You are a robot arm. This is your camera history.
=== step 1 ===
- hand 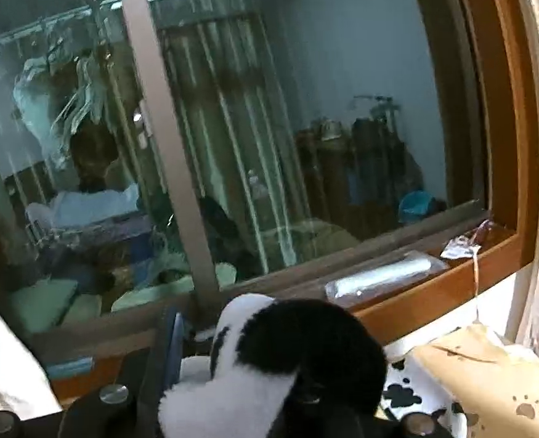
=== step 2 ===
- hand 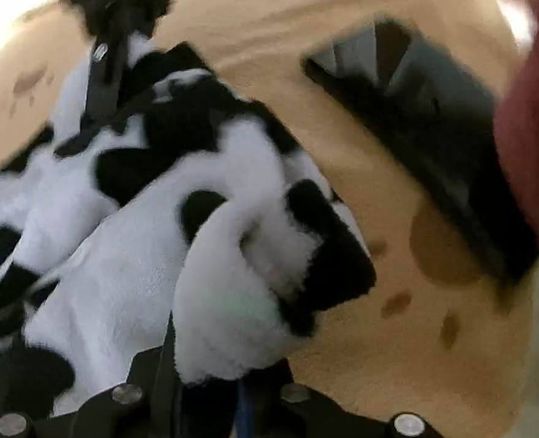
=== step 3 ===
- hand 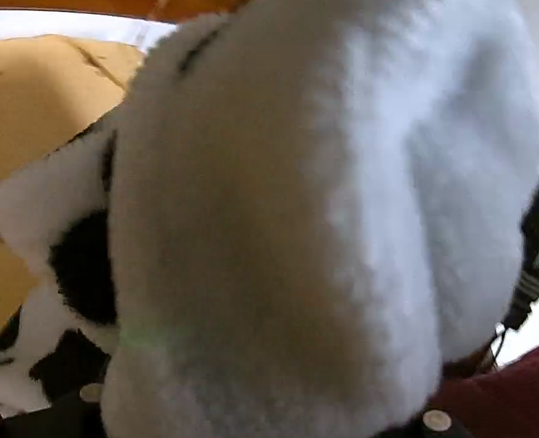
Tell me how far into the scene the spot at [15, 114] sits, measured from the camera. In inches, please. 15.4
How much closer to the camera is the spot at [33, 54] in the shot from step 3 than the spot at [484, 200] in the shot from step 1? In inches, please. 15.0
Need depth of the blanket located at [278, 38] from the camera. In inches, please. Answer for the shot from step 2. 9.2
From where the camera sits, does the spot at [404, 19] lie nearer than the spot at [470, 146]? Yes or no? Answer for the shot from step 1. yes
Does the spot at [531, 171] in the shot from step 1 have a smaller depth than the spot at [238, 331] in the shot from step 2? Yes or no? no
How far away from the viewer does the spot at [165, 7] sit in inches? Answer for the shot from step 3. 24.0
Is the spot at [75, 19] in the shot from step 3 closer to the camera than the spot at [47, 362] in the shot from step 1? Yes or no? yes
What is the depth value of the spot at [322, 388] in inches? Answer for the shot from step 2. 5.5
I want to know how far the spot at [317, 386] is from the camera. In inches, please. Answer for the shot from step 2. 5.6
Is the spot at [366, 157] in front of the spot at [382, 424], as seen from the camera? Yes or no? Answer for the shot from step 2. no
